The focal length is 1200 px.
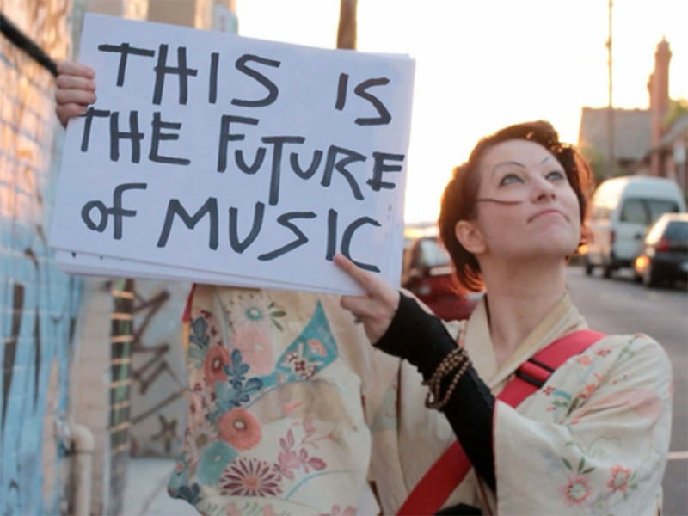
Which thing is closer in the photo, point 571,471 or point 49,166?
point 571,471

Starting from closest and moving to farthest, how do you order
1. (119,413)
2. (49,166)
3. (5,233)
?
(5,233)
(49,166)
(119,413)

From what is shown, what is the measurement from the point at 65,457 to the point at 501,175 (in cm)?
319

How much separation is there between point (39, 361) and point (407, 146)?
2.74 m

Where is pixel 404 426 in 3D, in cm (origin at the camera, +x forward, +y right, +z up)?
(269, 14, -38)

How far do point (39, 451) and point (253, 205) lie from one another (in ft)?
9.11

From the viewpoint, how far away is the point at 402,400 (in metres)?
2.70

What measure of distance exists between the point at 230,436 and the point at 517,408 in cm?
63

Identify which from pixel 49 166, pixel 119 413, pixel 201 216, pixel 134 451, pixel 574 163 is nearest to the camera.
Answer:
pixel 201 216

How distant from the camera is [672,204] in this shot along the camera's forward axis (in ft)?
88.5

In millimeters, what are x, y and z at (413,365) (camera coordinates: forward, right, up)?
(2625, 151, -236)

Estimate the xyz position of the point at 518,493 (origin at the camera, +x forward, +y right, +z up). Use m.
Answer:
(2.43, 0.35, -0.48)

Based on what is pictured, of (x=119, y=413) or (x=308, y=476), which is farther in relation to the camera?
(x=119, y=413)

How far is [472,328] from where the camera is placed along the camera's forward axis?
2.87m

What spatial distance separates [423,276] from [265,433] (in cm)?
1082

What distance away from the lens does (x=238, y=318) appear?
244cm

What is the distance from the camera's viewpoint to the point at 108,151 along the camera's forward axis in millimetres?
2412

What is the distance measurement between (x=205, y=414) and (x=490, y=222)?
0.85 metres

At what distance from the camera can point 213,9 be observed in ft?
29.1

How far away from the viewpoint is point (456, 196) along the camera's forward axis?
303cm

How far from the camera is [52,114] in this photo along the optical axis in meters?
4.96

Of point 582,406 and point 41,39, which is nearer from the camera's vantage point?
point 582,406

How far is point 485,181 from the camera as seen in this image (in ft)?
9.50
